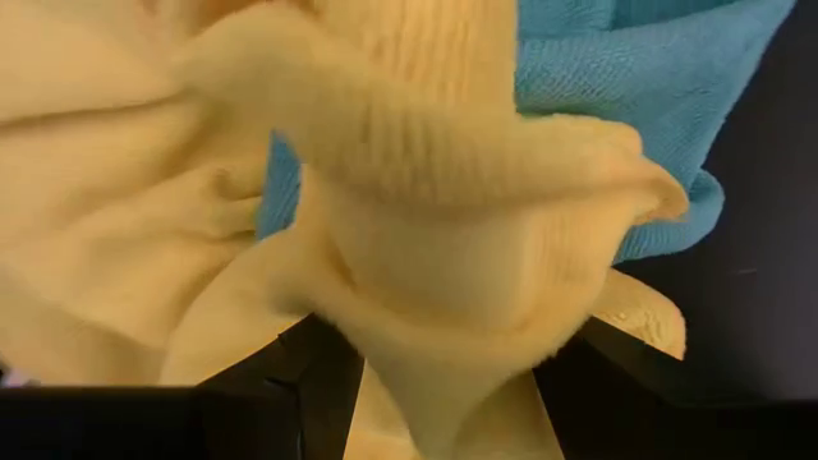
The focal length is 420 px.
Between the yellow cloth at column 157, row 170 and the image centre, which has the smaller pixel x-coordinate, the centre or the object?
The object.

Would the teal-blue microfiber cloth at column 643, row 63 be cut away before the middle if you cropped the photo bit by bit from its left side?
No.

